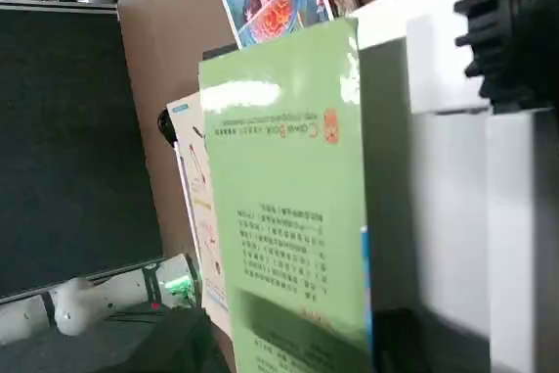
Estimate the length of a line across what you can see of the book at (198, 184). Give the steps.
Real size ≈ 24.3 cm
Opposite edges: (183, 98), (223, 329)
Apparent size = √((223 - 183)² + (329 - 98)²) = 234 px
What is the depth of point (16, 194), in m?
1.519
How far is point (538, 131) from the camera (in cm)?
8.3
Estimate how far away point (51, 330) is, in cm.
112.0
